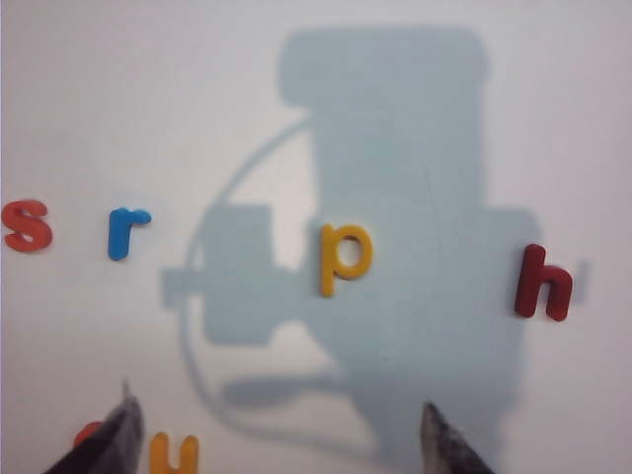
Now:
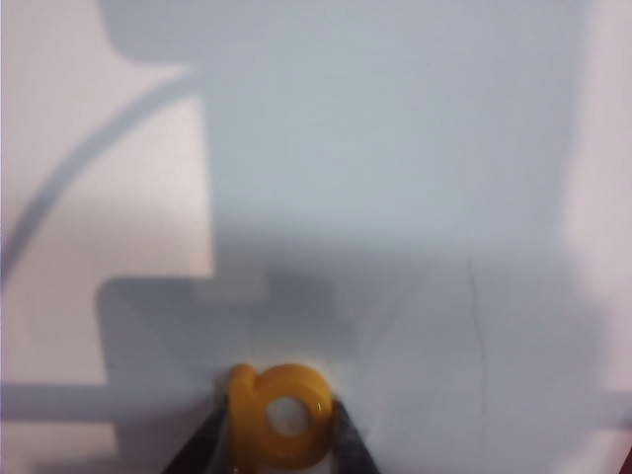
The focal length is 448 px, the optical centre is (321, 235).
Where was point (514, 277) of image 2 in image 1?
[445, 174]
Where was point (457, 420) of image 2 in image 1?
[426, 254]
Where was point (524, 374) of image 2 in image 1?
[457, 226]
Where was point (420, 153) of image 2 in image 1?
[396, 117]
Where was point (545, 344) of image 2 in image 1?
[465, 208]
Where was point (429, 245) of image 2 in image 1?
[404, 160]
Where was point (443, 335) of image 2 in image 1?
[415, 206]
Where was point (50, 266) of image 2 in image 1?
[230, 179]
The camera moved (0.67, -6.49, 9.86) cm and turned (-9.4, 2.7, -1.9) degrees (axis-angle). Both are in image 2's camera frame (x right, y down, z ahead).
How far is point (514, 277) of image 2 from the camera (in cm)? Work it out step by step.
In image 1: (445, 174)
Lens distortion: small
Without the rotation = (445, 174) rotated by (9.4, -2.7, 1.9) degrees = (430, 102)
Shift in y = 102 - 277 = -175 px
Pixels from centre = 102 - 235 = -133 px
Depth = (focal length · move down - pixels from centre · move ahead) / shift = (448 · (-6.49) - (-133) · 9.86) / (-175) = (-2907.52 - (-1311.38)) / (-175) = -1596.14 / (-175) = 9.1 cm
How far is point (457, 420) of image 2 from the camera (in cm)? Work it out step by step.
In image 1: (426, 254)
Lens distortion: small
Without the rotation = (426, 254) rotated by (9.4, -2.7, 1.9) degrees = (405, 184)
Shift in y = 184 - 420 = -236 px
Pixels from centre = 184 - 235 = -51 px
Depth = (focal length · move down - pixels from centre · move ahead) / shift = (448 · (-6.49) - (-51) · 9.86) / (-236) = (-2907.52 - (-502.86)) / (-236) = -2404.66 / (-236) = 10.2 cm
